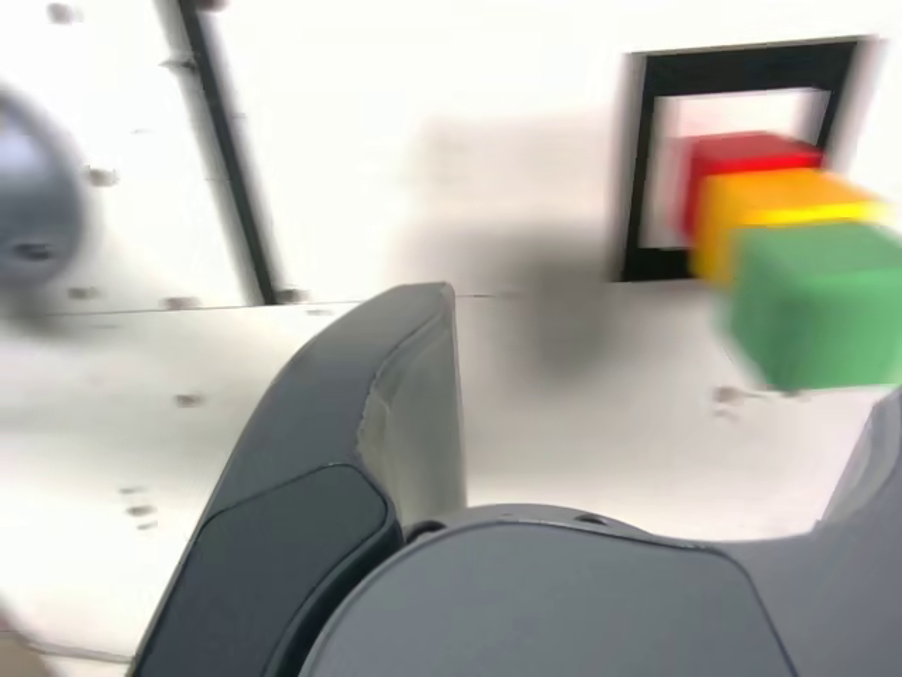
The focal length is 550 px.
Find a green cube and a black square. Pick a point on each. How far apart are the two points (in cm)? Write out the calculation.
Green cube: pixel (815, 302), depth ≈ 15.3 cm
Black square: pixel (819, 64), depth ≈ 22.9 cm
Offset across the image ≈ 11.8 cm
Depth offset = 22.9 − 15.3 = 7.6 cm
Distance = √(offset across the image² + depth offset²) = √(11.8² + 7.6²) = 14.0 cm
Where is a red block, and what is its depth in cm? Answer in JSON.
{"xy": [747, 151], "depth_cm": 21.9}
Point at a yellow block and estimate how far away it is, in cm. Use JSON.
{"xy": [781, 198], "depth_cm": 18.9}
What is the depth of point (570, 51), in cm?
22.8
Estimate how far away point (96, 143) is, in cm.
25.1
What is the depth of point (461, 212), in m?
0.266
